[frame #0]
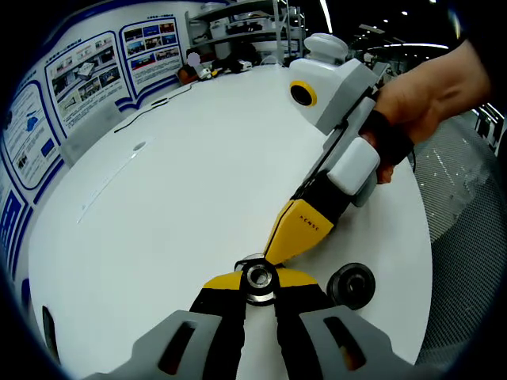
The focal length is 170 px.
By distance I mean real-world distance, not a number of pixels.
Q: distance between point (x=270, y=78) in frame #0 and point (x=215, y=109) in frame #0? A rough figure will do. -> Around 46 cm
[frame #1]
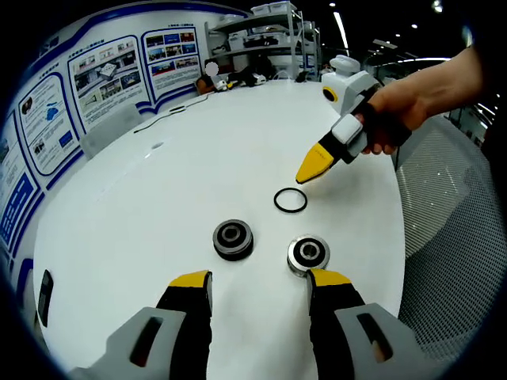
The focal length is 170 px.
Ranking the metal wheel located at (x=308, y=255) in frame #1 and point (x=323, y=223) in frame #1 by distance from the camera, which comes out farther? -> Point (x=323, y=223) in frame #1
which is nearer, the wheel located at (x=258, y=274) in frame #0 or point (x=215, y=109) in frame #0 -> The wheel located at (x=258, y=274) in frame #0
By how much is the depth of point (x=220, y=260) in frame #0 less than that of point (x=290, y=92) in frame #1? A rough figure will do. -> 61 cm
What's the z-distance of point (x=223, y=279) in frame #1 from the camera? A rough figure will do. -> Around 15 cm
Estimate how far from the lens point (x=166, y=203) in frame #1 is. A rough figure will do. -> Around 24 cm
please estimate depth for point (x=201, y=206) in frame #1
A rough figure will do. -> Around 23 cm
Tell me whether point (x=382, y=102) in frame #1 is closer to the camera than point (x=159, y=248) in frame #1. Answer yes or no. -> Yes
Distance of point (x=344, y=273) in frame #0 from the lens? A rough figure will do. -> Around 11 cm
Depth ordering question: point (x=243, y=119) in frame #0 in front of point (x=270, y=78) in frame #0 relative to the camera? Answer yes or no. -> Yes
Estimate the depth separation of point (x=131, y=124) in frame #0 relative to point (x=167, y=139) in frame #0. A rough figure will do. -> Around 19 cm
